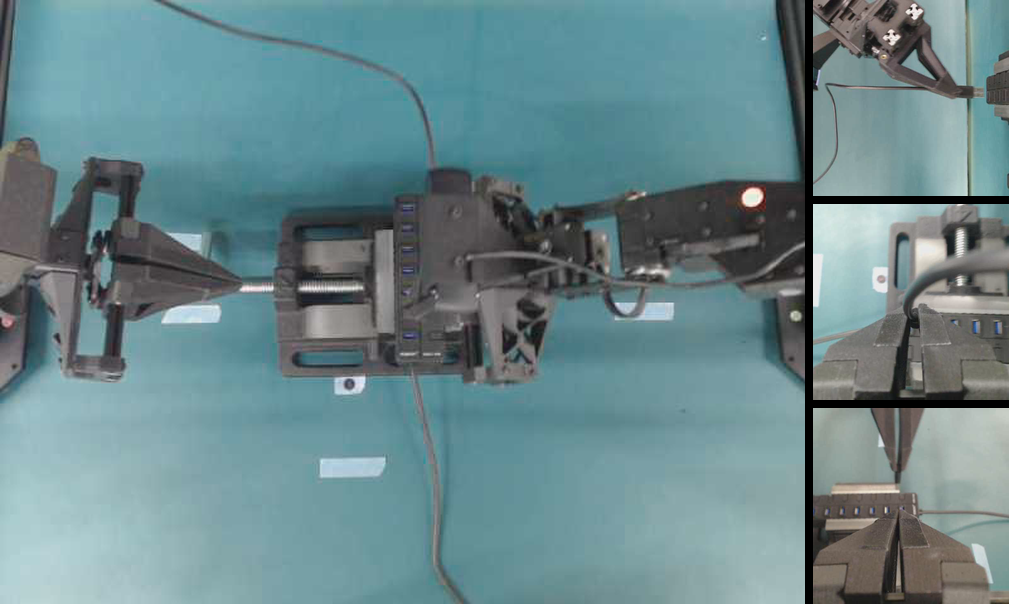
Which object lies further away from the lens, point 842,244 or point 989,332? Answer in a sentence. Point 842,244 is the more distant one.
Distance of point 1003,213 from the lens? Round it. Tell me briefly. About 13 inches from the camera.
Give an estimate of the distance between point 966,221 and point 932,247. Round it. Tell me briefly. About 2 inches apart.
